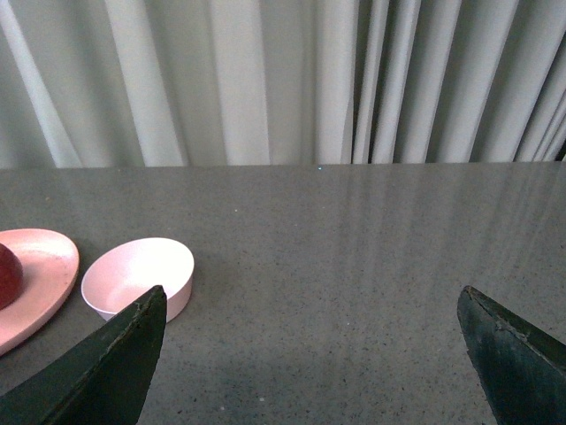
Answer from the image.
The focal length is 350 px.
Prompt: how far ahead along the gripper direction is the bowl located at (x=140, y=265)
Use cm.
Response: About 27.5 centimeters.

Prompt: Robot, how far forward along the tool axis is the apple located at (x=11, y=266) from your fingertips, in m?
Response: About 0.241 meters.

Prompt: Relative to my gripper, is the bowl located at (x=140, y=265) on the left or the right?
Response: Left.

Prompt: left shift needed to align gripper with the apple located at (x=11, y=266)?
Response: Yes.

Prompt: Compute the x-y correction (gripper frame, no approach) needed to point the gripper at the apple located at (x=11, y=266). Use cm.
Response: Left by 32.1 centimeters / down by 17.9 centimeters.

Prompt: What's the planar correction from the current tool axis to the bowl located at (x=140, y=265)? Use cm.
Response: Left by 18.9 centimeters / down by 20.3 centimeters.

